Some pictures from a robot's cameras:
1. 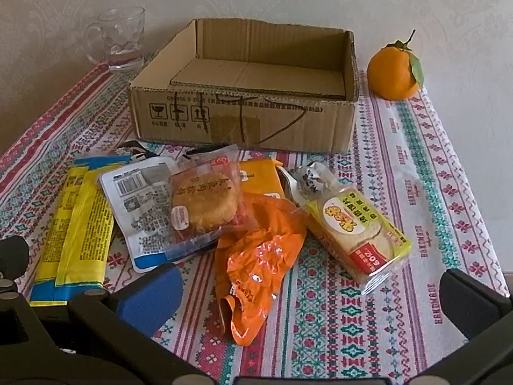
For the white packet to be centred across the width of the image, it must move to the right.
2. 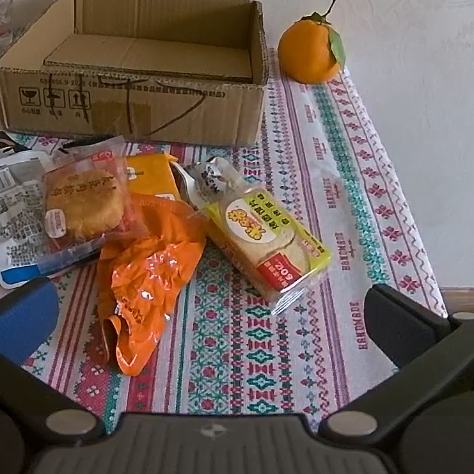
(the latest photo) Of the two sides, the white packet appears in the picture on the left.
